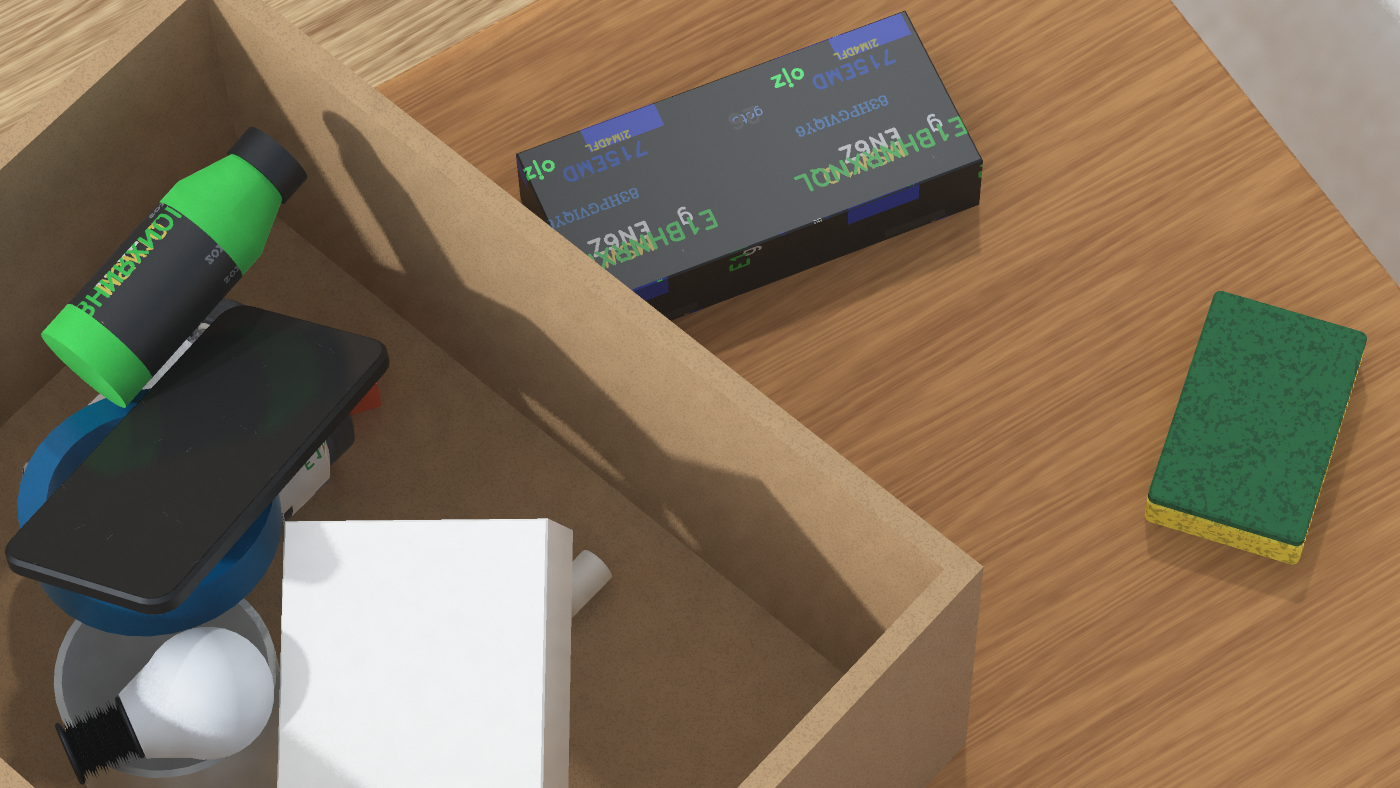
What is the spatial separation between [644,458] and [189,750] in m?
0.235

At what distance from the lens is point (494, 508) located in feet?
5.942

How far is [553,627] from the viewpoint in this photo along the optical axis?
1.638m

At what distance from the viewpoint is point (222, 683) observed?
5.327 ft

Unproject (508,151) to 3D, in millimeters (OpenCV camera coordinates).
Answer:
(-82, -104, 1890)

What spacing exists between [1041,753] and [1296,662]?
11.1cm

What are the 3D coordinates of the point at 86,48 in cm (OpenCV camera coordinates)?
(-38.3, -21.6, 276.0)

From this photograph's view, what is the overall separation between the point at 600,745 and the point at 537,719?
14.4 centimetres

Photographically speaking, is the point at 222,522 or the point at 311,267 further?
the point at 311,267

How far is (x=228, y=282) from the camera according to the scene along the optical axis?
1.699 m

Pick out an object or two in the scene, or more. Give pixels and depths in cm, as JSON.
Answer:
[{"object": "phone", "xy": [197, 460], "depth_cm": 166.3}, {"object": "bulb", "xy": [180, 705], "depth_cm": 162.3}]

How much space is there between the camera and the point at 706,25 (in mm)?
1917

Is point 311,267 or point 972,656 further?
point 311,267

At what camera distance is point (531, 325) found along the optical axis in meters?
1.743

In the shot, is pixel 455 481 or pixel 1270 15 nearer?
pixel 455 481

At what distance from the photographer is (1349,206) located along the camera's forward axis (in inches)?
82.63

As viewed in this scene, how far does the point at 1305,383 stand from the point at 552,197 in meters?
0.319

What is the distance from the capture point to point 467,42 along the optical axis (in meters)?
1.915
